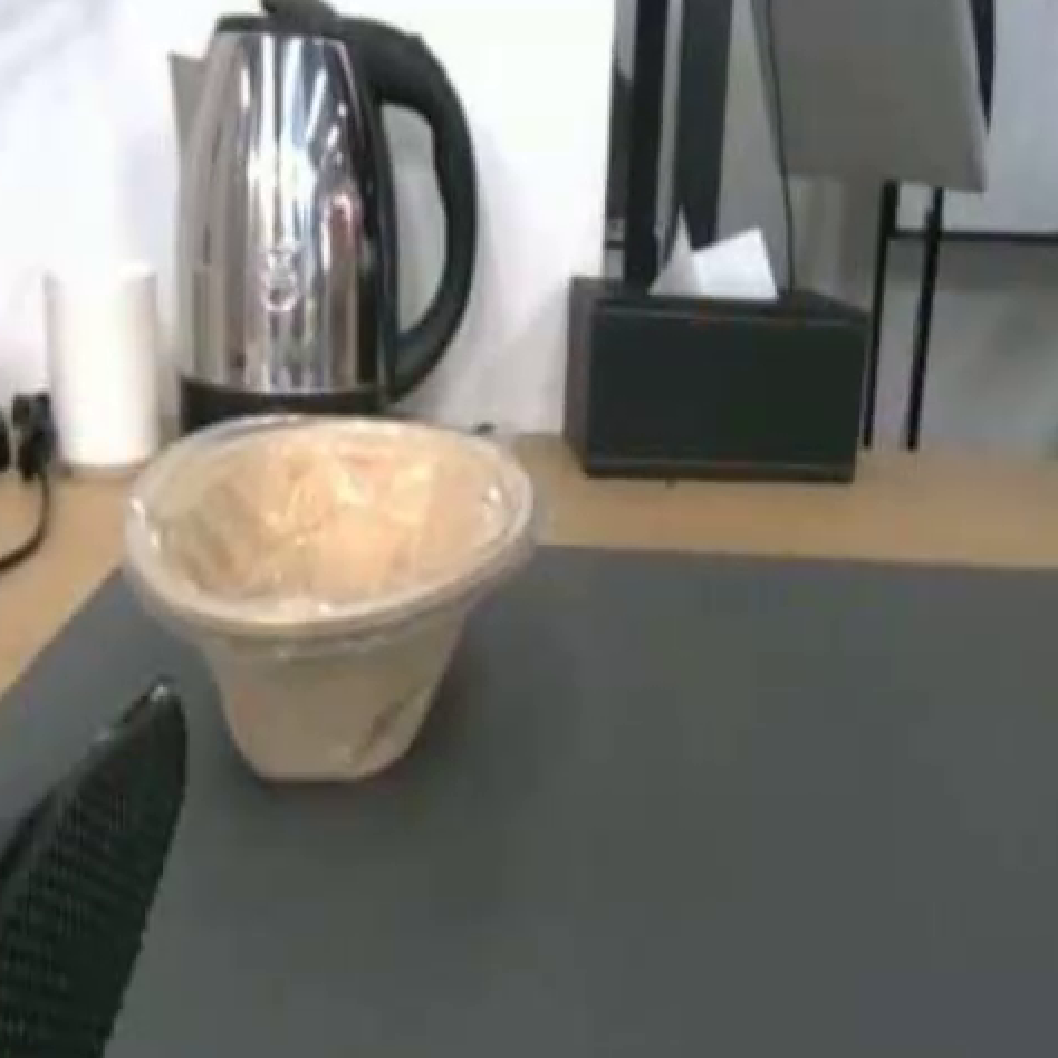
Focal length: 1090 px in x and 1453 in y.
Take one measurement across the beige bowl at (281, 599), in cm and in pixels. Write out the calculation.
Actual size ≈ 10.1 cm
Opposite edges: (141, 599), (478, 599)
Size in the image = 478 − 141 = 337 px
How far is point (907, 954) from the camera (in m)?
0.294
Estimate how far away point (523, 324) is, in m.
0.859
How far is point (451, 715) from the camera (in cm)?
41.3
